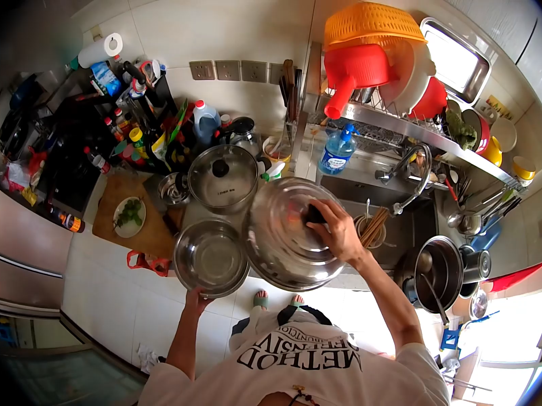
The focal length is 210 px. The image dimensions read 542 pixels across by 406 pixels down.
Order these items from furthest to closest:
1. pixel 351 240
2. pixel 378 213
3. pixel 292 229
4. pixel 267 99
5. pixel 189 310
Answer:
1. pixel 378 213
2. pixel 267 99
3. pixel 189 310
4. pixel 292 229
5. pixel 351 240

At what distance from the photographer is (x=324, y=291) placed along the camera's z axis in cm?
140.9

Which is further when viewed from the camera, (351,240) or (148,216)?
(148,216)

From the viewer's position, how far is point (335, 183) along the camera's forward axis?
1.07 m

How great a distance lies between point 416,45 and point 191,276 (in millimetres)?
869

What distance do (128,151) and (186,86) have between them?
43.5 cm

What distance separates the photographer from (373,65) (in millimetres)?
303

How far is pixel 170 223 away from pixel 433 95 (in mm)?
932

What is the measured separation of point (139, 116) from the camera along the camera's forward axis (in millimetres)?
600

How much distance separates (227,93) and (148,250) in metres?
0.68

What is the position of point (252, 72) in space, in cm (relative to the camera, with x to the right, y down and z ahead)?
(-6.5, -43.9, 60.3)

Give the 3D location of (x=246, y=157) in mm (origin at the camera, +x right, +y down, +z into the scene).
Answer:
(-98, -182, 820)

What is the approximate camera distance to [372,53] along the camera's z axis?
29.2 centimetres

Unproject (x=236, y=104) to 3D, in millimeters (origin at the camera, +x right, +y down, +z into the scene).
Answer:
(-137, -388, 754)

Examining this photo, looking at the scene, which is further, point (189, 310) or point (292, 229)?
point (189, 310)

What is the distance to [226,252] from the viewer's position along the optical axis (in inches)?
29.52

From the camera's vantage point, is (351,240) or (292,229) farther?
(292,229)

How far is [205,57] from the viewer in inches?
21.74

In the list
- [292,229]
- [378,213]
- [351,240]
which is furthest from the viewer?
[378,213]

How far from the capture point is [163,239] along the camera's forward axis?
0.72m

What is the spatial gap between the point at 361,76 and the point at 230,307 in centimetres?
149.8

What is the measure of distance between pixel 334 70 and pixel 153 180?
2.726 ft

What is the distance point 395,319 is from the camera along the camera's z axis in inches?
12.47
